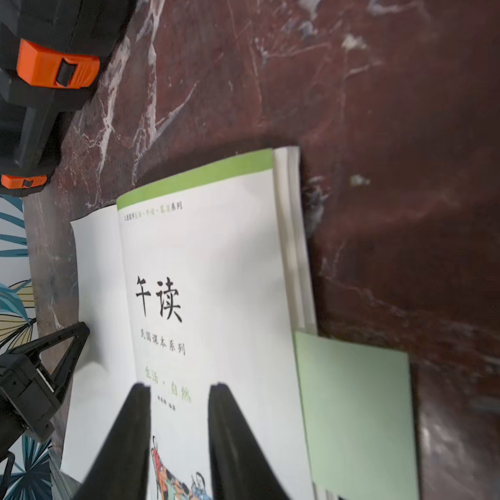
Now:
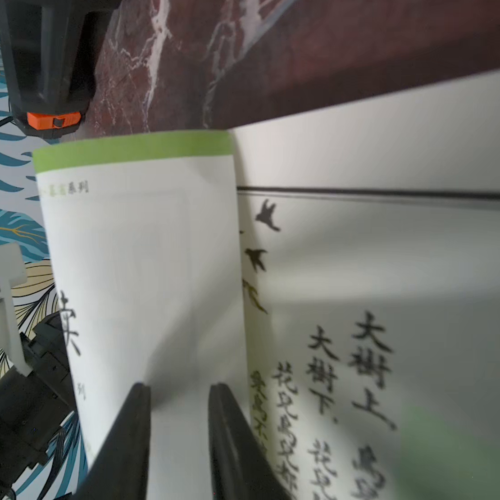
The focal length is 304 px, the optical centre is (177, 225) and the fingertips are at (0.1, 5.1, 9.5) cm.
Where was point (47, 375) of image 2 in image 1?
[8, 389]
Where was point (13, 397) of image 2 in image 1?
out of view
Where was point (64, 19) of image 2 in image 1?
[43, 115]
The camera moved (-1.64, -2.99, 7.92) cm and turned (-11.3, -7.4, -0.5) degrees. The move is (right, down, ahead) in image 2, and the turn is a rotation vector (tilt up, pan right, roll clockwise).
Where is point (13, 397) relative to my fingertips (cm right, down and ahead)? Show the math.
Same point in image 1: out of view, so can't triangulate
Estimated depth ≈ 21.8 cm
Right of the camera ≈ -11.8 cm
Down from the camera ≈ 11.6 cm
From the fingertips = (right, down, depth) - fingertips = (-11.8, 11.6, 21.8) - (0.1, 5.1, 9.5) = (-11.9, 6.5, 12.3) cm
Between the fingers? no
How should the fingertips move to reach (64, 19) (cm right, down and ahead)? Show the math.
Same point in image 1: (43, 115)
Lens distortion: small
Without the rotation = (43, 115) rotated by (11.3, 7.4, 0.5) degrees = (79, 47)
Shift in y = 47 - 19 = 28 px
Pixels from centre = 47 - 225 = -178 px
Depth = (focal length * move down - pixels from centre * move ahead) / shift = (304 * (-2.99) - (-178) * 7.92) / 28 = (-908.96 - (-1409.76)) / 28 = 500.8 / 28 = 17.9 cm
Right of the camera ≈ -6.7 cm
Down from the camera ≈ -11.3 cm
From the fingertips = (right, down, depth) - fingertips = (-6.7, -11.3, 17.9) - (0.1, 5.1, 9.5) = (-6.8, -16.4, 8.4) cm
Between the fingers? no
